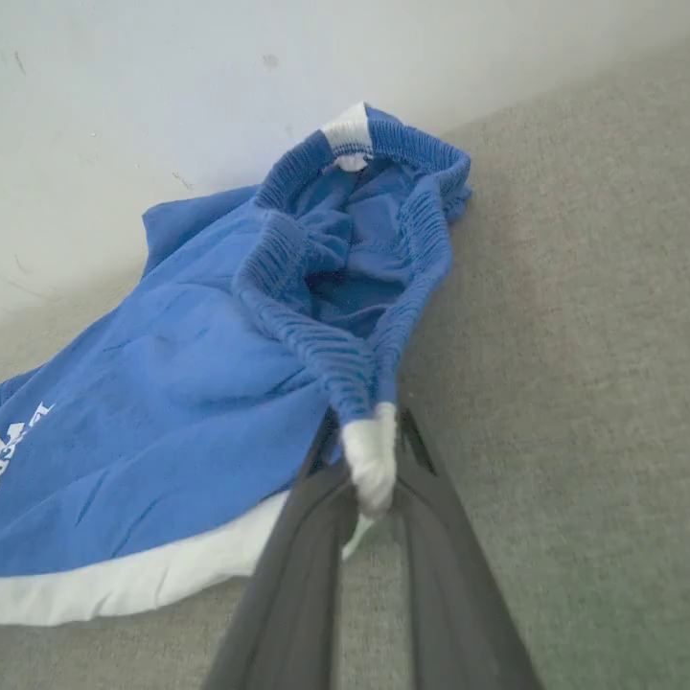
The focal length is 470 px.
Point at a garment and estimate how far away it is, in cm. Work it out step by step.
Position in the image: (99, 506)
Opposite edges: (22, 622), (458, 149)
Size in the image = sqrt((458 - 22)^2 + (622 - 149)^2) = 643 px
True size: about 24.6 cm
Distance = focal length * true size / size in the image = 470 * 24.6 / 643 = 18.0 cm
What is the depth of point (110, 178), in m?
0.396
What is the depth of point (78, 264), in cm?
48.5
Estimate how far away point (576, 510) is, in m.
0.127
